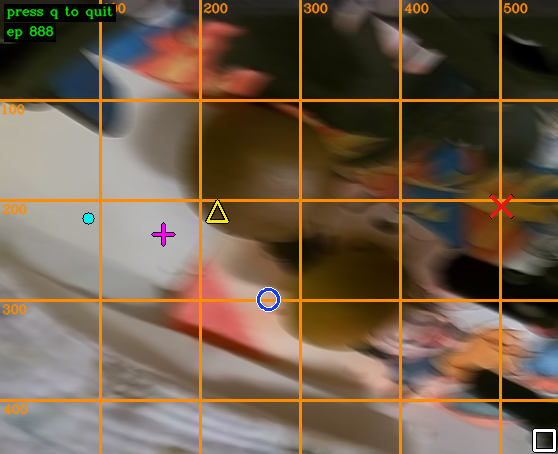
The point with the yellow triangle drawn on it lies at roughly 17 centimeters from the camera.
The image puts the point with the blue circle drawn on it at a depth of 29 centimeters.
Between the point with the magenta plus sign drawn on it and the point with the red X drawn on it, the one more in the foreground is the point with the red X drawn on it.
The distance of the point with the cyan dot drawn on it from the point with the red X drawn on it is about 23 centimeters.
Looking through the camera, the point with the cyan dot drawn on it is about 25 centimeters away.
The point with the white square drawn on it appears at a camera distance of 20 centimeters.
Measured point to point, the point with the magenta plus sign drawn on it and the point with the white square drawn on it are 26 centimeters apart.
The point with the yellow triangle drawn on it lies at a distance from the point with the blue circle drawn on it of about 13 centimeters.
